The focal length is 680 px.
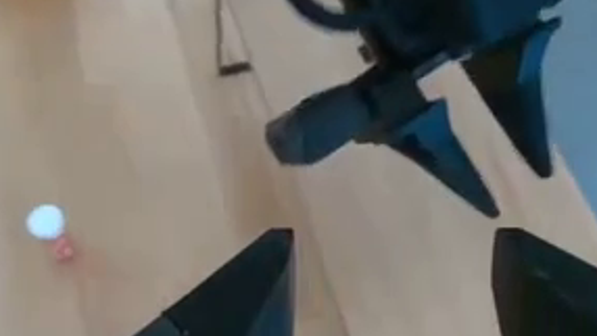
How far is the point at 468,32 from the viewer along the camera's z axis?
0.261 meters

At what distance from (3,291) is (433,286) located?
363 mm

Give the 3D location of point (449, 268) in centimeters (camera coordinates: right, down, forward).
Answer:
(10.1, 6.6, 44.2)

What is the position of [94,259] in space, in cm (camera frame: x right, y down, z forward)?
(-17.7, 8.0, 59.0)

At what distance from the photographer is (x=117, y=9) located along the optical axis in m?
0.730

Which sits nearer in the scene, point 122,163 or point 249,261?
point 249,261

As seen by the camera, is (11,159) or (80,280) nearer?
(80,280)

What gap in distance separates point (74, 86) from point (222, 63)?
0.495 feet

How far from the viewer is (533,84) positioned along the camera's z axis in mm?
324

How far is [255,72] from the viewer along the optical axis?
519 millimetres

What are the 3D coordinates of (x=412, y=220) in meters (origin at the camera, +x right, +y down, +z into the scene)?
(0.079, 0.036, 0.459)

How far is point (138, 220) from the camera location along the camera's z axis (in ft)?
2.005

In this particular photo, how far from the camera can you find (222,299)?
0.078m

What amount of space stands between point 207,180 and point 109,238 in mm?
103

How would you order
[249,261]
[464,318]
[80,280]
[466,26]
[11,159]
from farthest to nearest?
[11,159]
[80,280]
[464,318]
[466,26]
[249,261]

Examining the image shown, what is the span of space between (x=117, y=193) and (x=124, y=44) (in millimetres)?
175

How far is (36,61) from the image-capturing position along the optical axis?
688mm

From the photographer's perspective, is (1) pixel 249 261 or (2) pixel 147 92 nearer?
(1) pixel 249 261

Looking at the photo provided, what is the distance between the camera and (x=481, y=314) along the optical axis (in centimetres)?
42.7

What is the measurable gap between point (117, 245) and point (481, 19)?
43.1cm

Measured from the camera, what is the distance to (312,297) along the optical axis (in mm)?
588

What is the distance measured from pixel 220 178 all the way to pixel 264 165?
0.044 metres

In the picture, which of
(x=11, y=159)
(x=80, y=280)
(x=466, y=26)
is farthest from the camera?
(x=11, y=159)
